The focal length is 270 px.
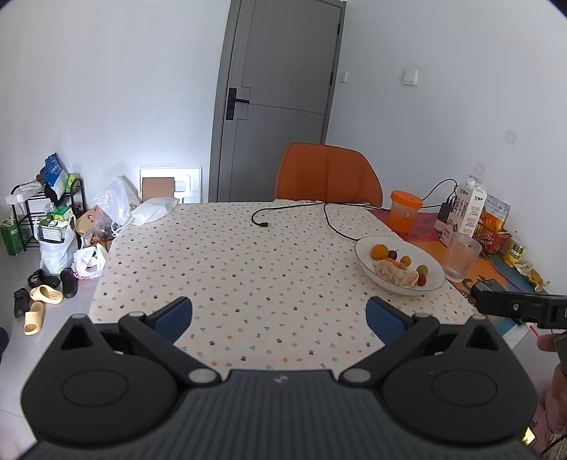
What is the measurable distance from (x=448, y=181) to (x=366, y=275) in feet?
2.684

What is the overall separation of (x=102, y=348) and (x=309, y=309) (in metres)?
0.359

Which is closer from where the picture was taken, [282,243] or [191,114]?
[282,243]

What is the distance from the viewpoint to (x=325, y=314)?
0.391 m

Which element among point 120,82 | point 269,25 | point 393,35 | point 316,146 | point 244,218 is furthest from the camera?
point 269,25

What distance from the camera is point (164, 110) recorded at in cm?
153.2

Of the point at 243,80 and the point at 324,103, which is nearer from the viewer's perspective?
the point at 243,80

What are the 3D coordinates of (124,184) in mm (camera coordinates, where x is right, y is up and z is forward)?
(-1028, 343, 1506)

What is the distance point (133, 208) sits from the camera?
61.56 inches

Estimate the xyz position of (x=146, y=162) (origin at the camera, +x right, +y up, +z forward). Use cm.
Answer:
(-95.7, 52.5, 166.0)

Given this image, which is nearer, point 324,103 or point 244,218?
point 244,218

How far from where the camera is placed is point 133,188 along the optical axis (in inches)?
66.09

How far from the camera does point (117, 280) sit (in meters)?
0.377

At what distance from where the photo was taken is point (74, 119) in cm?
129.2

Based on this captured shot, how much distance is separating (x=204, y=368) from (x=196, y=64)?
1.908m

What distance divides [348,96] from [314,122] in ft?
1.181

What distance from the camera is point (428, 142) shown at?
42.02 inches

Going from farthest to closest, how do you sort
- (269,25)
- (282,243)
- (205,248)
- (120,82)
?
1. (269,25)
2. (120,82)
3. (282,243)
4. (205,248)

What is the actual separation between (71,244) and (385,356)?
1.873 m

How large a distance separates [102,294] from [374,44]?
1848mm

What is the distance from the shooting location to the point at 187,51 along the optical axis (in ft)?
4.503

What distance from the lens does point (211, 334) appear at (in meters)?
0.325

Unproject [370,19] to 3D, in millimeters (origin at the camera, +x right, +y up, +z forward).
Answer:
(608, 1464, 1242)
